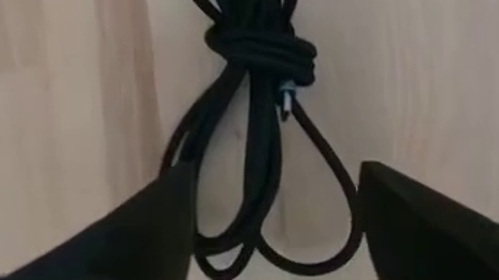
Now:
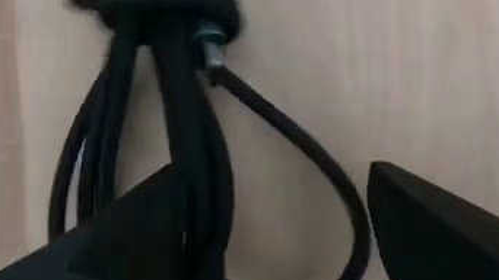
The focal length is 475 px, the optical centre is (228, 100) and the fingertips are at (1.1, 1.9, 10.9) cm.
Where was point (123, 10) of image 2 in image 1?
[237, 63]
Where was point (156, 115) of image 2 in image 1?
[244, 123]
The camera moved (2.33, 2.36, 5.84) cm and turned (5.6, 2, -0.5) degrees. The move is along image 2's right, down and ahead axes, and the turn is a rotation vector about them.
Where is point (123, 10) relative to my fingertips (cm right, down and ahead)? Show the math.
In image 1: (237, 63)
Lens distortion: small
Corrected for the turn = (237, 63) rotated by (-5.6, -2, 0.5) degrees = (221, 110)
Parallax in y = 110 − 10 = 100 px
Pixels from centre = 110 − 100 = 10 px
Depth = (focal length × move down − pixels from centre × move ahead) ÷ parallax = (475 × 2.36 − 10 × 5.84) ÷ 100 = (1121 − 58.4) ÷ 100 = 1062.6 ÷ 100 = 10.6 cm
Right of the camera = (x − centre x) × depth ÷ focal length = (123 − 228) × 10.6 ÷ 475 = -2.3 cm
Down from the camera = (y − centre y) × depth ÷ focal length = (10 − 100) × 10.6 ÷ 475 = -2.0 cm
From the fingertips = (right, down, depth) − fingertips = (-2.3, -2.0, 10.6) − (1.1, 1.9, 10.9) = (-3.4, -3.9, -0.3) cm
Between the fingers? no
